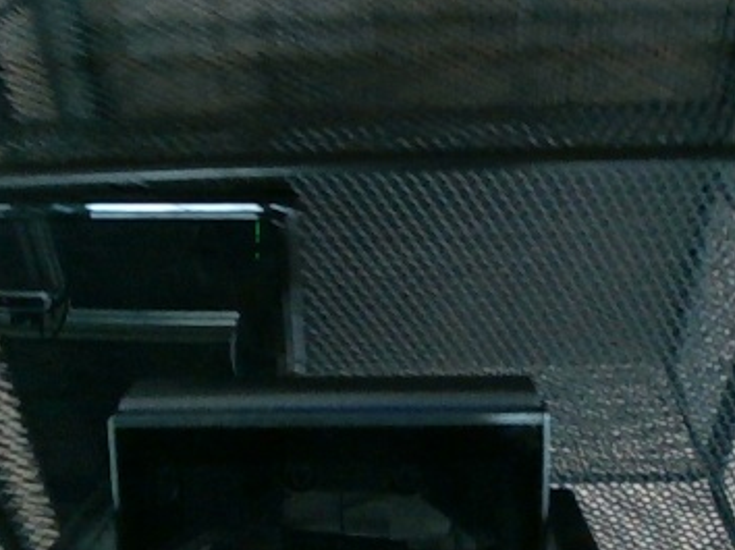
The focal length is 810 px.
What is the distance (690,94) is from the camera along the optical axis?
0.292 meters

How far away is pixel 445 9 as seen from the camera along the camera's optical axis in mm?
277

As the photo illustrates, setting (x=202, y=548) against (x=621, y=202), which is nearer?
(x=202, y=548)

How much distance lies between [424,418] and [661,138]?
0.067 meters

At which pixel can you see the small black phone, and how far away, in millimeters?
(331, 548), 142 millimeters

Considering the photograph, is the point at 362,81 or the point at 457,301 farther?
the point at 457,301

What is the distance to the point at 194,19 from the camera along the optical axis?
0.280 m

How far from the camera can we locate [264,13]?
278 millimetres

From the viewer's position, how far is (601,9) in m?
0.275

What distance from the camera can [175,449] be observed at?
0.452 feet

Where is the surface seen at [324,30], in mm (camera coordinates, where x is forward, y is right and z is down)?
(282, -15, -87)

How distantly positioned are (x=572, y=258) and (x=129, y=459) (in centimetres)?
23.6

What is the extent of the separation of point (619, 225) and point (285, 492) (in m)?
0.225

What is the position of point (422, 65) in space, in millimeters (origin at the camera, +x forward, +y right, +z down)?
(288, 20, -77)

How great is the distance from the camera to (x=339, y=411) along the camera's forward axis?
13.8cm

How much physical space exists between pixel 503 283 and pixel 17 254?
0.212m

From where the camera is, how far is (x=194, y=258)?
0.177 m

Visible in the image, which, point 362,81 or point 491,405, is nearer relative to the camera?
point 491,405
